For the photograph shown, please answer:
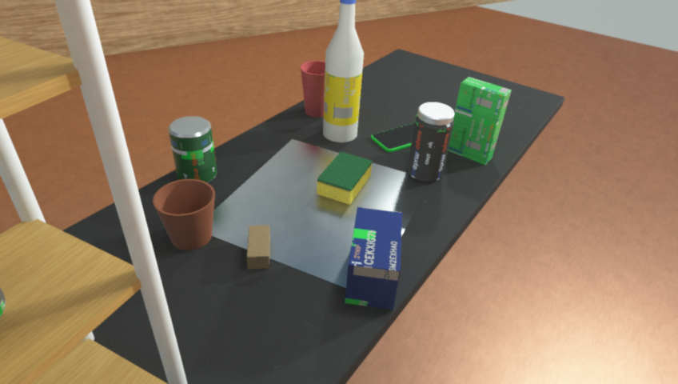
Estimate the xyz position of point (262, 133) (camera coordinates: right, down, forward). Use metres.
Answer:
(-0.168, -0.130, 1.058)

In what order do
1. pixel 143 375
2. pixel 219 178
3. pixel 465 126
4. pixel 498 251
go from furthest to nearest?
pixel 498 251
pixel 465 126
pixel 219 178
pixel 143 375

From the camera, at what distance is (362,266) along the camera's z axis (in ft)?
2.102

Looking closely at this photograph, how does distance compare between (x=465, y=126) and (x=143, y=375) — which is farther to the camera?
(x=465, y=126)

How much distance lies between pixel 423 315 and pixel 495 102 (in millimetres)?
1063

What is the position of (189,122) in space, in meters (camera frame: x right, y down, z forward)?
(-0.267, -0.124, 0.860)

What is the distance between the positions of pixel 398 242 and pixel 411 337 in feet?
3.679

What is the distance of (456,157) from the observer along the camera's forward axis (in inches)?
40.10

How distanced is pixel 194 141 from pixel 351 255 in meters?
0.367

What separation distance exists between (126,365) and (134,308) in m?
0.098

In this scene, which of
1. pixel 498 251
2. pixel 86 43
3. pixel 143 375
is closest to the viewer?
pixel 86 43

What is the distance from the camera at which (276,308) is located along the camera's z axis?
2.221 ft

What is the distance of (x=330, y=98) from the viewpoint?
99.0 centimetres

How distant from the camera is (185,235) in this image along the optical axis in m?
0.732

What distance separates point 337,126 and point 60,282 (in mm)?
680

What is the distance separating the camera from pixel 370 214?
726 millimetres

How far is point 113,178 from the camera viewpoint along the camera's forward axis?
36.5 cm

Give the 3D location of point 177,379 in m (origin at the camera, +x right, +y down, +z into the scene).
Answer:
(-0.179, 0.208, 0.532)

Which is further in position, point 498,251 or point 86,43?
point 498,251

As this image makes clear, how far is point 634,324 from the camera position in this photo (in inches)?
70.55

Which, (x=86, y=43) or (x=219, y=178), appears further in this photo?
(x=219, y=178)

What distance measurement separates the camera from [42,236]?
0.471 meters

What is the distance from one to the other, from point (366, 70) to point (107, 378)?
1.039 metres
